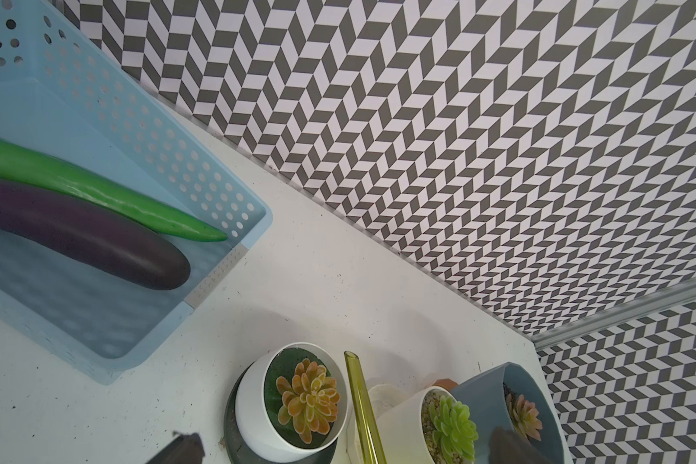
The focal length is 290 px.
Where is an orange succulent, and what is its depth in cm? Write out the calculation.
Position in the image: (309, 394)
Edge pixels: (279, 422), (335, 382)
Span in pixels = sqrt((335 - 279)**2 + (422 - 382)**2) = 69 px
Actual span ~ 6.2 cm
Depth = focal length * actual span / span in pixels = 290 * 6.2 / 69 = 26.1 cm
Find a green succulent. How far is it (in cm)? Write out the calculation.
Position in the image: (453, 436)
Edge pixels: (432, 438), (473, 422)
Span in pixels = sqrt((473 - 432)**2 + (438 - 422)**2) = 44 px
Actual span ~ 5.0 cm
Depth = focal length * actual span / span in pixels = 290 * 5.0 / 44 = 33.0 cm
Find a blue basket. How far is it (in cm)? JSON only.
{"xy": [9, 68], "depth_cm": 31.1}
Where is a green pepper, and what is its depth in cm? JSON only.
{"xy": [3, 160], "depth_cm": 25.2}
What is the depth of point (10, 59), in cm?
30.7
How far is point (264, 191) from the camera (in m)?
0.473
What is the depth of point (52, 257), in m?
0.267
